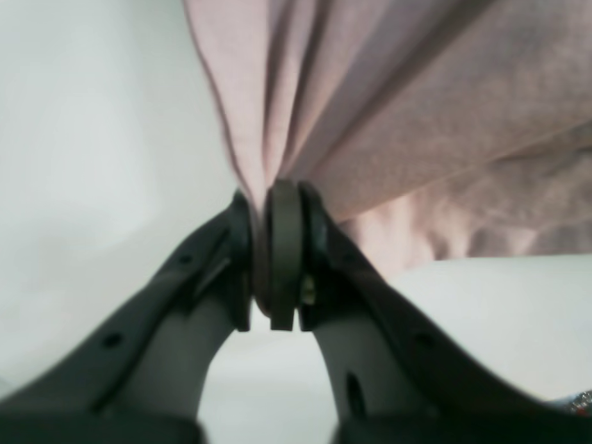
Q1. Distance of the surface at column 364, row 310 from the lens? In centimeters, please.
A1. 7.3 centimeters.

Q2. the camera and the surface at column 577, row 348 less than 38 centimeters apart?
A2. Yes.

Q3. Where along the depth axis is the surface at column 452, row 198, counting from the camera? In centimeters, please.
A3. 14.5 centimeters.

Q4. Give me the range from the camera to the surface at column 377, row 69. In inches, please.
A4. 4.9 inches.

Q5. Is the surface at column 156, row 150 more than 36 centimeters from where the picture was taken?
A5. No.

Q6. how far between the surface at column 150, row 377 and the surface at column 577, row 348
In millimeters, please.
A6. 189 millimeters.

